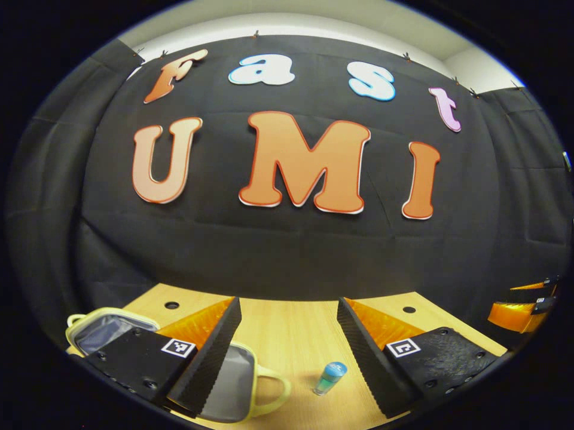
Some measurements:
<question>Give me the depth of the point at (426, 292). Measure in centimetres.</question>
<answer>Approximately 65.1 centimetres.</answer>
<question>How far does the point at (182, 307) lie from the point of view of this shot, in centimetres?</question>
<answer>The depth is 53.5 centimetres.</answer>
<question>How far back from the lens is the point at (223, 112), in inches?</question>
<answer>It's about 20.3 inches away.</answer>
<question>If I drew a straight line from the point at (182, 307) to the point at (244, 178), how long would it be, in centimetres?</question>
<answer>It comes to 55.7 centimetres.</answer>
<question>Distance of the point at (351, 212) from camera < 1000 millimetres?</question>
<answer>Yes.</answer>
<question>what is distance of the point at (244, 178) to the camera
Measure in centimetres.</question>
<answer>54.8 centimetres from the camera.</answer>
